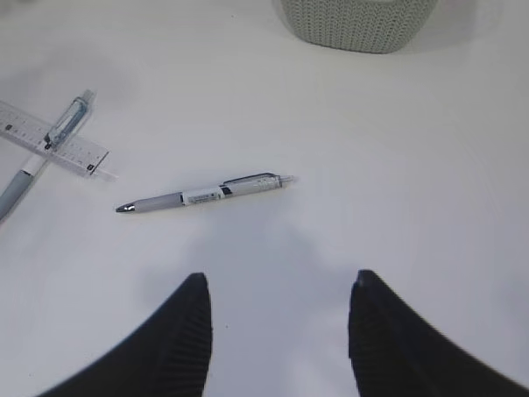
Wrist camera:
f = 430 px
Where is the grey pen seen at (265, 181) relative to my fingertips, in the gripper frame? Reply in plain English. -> Move the gripper 0.006m left, 0.067m down and 0.234m forward.
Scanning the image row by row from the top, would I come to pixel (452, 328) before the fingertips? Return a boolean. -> False.
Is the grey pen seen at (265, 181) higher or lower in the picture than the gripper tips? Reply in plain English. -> In the picture, the grey pen seen at (265, 181) appears higher than the gripper tips.
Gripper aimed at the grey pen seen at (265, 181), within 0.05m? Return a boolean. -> False
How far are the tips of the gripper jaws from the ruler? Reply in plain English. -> Close to 0.321m.
